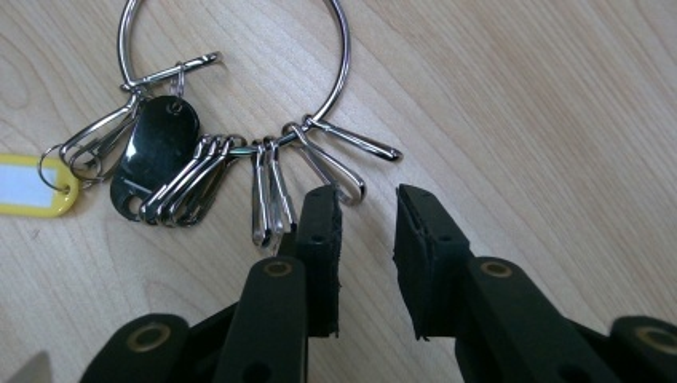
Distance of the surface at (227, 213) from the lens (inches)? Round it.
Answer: 5 inches
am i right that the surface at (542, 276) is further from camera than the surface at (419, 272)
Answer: yes
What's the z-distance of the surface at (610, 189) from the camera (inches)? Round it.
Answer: 5 inches
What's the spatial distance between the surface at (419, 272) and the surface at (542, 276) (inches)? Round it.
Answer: 3 inches
